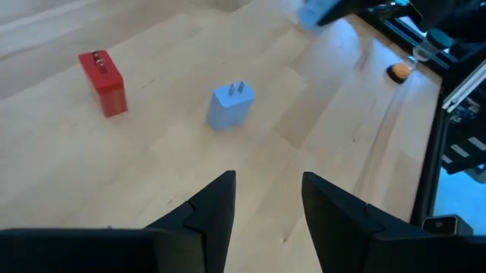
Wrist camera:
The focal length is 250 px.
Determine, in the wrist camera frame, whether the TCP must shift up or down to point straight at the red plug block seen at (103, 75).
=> up
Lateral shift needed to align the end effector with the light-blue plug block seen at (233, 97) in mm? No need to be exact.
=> left by 24 mm
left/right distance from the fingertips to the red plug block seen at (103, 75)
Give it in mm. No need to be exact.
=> left by 152 mm
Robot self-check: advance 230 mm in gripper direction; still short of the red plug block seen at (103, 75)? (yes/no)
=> no
